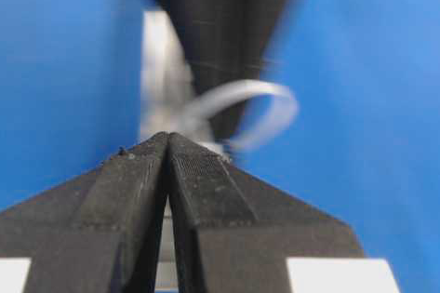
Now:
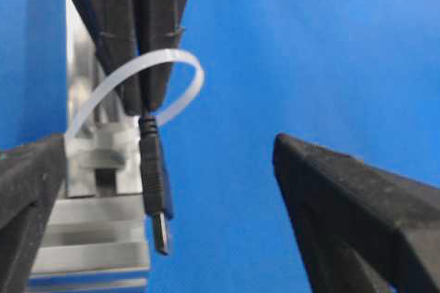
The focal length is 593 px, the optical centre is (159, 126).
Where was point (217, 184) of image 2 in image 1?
hidden
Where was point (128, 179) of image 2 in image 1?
hidden
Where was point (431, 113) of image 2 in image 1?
out of view
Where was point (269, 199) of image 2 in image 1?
hidden
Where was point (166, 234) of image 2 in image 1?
hidden
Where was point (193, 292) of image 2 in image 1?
out of view
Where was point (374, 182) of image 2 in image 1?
on the gripper
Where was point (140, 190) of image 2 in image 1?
hidden
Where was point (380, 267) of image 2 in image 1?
on the gripper
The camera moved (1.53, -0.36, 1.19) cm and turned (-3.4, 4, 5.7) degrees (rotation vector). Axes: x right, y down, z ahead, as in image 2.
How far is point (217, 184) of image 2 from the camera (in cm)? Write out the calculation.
In image 1: hidden, so can't triangulate
Estimated depth ~ 26.4 cm
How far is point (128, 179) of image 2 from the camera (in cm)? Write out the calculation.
In image 1: hidden, so can't triangulate
Estimated depth ~ 22.6 cm
